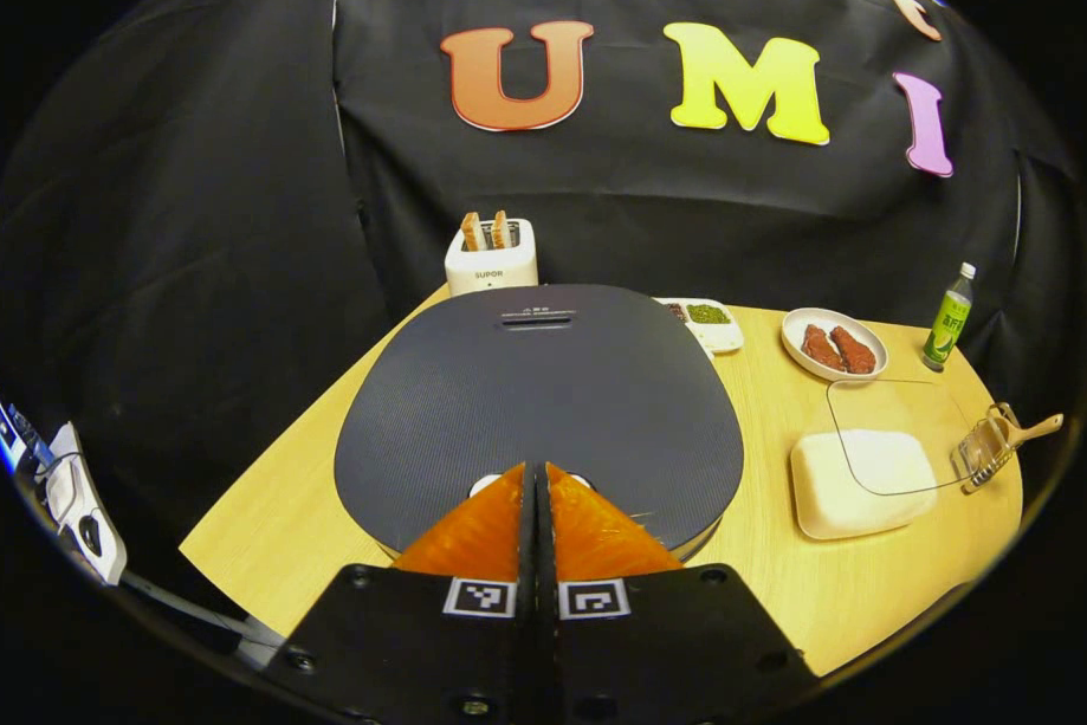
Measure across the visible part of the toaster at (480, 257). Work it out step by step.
True size: about 11.5 cm
Edges: (445, 262), (535, 250)
Size in pixels = sqrt((535 - 445)^2 + (262 - 250)^2) = 91 px
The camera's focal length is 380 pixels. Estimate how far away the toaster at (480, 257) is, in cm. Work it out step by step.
Depth = focal length * true size / size in pixels = 380 * 11.5 / 91 = 48.0 cm
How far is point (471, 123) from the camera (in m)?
0.627
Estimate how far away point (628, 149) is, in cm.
63.7
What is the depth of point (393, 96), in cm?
59.2
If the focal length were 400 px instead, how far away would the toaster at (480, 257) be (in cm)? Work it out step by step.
Depth = focal length * true size / size in pixels = 400 * 11.5 / 91 = 50.5 cm
